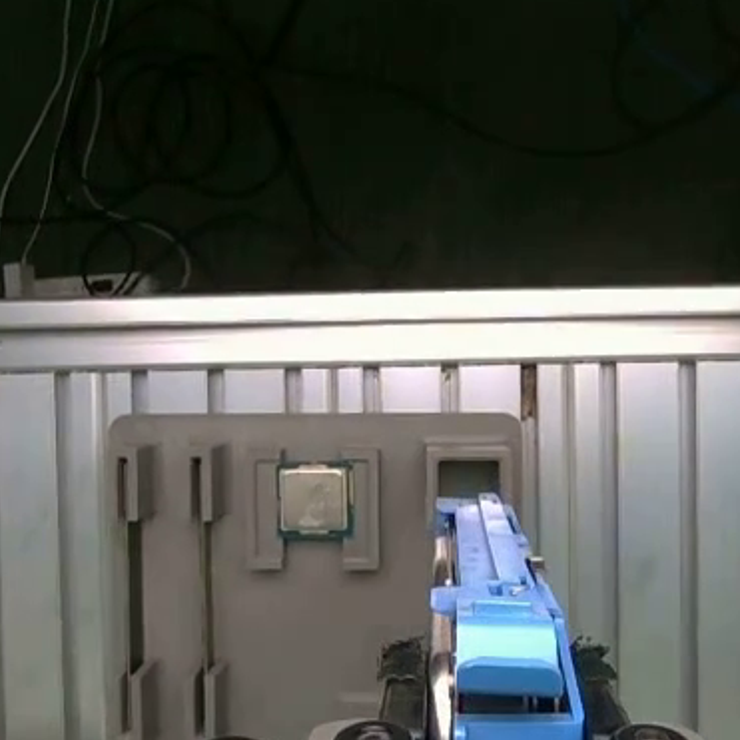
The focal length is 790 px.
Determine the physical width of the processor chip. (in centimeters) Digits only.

3.5

